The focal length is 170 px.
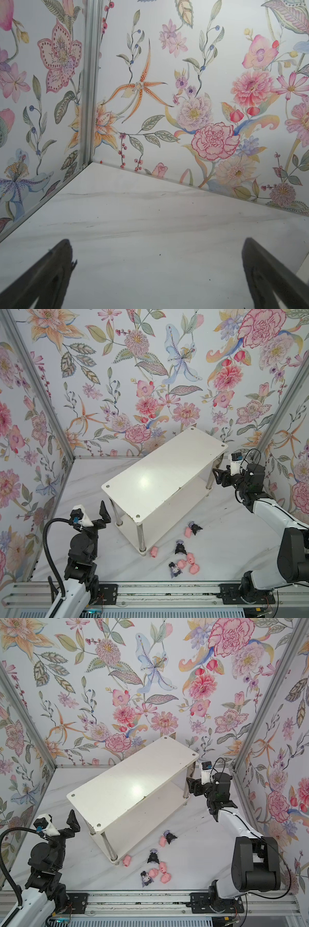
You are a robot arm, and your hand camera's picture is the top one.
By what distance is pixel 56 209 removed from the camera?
40.1 cm

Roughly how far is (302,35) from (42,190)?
0.83 metres

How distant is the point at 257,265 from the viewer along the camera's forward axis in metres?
0.08

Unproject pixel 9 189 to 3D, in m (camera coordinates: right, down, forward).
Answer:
(-0.312, 0.070, 0.384)

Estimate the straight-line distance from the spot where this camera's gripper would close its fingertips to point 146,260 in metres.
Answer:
0.28

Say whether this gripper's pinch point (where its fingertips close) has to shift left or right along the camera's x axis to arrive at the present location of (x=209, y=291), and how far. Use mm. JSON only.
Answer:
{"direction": "right", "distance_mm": 95}

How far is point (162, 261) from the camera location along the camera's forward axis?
0.34 metres

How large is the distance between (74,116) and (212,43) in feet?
1.54

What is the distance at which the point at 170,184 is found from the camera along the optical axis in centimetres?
58.9

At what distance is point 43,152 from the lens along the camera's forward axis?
455 millimetres

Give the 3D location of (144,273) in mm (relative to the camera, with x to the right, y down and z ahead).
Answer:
(-18, 196, 311)

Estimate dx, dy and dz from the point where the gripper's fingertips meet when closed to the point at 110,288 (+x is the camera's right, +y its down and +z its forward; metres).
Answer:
(-0.071, 0.149, 0.185)

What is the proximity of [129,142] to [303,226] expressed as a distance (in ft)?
2.00

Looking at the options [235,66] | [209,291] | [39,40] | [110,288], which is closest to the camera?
[110,288]

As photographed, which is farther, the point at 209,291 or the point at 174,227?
the point at 174,227

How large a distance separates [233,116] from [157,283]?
0.49 m

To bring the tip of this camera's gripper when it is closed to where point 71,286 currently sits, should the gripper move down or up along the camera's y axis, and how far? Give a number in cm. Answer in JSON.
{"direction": "down", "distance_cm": 14.0}

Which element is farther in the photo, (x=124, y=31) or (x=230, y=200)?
(x=230, y=200)

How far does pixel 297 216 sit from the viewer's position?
0.57 metres

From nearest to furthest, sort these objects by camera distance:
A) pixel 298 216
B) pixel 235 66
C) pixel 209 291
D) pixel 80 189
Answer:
1. pixel 209 291
2. pixel 80 189
3. pixel 235 66
4. pixel 298 216

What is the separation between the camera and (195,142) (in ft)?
2.00

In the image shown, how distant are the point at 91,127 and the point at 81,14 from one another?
307 millimetres

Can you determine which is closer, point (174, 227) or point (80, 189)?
point (174, 227)

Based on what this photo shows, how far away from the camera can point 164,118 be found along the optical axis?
59.5 centimetres

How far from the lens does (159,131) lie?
61.1 cm

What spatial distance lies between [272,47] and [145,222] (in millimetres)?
579

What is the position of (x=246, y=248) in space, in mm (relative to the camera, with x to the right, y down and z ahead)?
(49, 47, 92)
